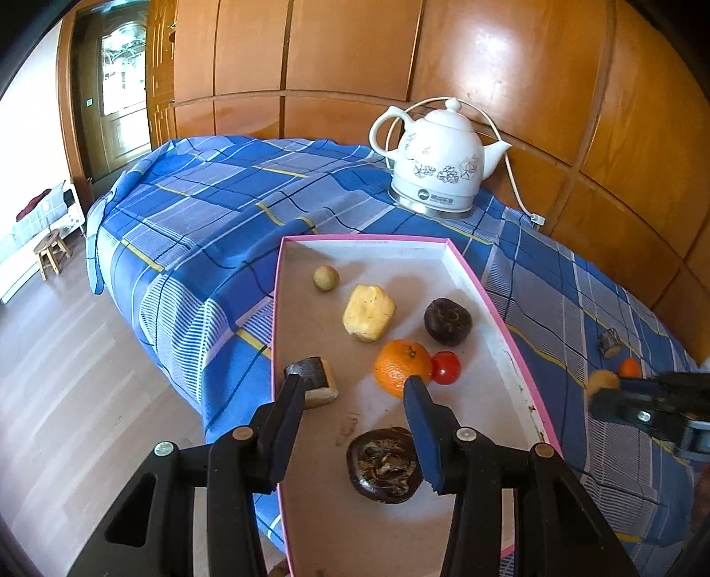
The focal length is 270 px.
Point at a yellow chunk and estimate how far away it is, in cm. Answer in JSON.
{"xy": [368, 313], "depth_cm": 21.1}
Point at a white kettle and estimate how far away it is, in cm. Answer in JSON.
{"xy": [442, 161], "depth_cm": 34.0}
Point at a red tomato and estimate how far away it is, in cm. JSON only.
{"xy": [444, 363], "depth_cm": 18.7}
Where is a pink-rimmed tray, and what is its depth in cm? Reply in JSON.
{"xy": [336, 531], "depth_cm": 12.2}
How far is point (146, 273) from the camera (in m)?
0.259
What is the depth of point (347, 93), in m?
0.516
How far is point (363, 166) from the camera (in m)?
0.496
